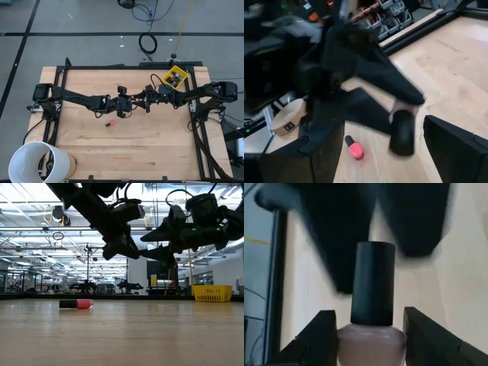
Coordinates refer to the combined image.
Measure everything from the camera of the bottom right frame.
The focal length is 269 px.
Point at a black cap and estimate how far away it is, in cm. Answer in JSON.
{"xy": [373, 284], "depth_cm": 9.3}
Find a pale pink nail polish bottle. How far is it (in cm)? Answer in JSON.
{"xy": [370, 358], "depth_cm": 9.0}
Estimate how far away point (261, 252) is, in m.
2.551
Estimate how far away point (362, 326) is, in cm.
9.2
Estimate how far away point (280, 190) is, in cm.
13.0
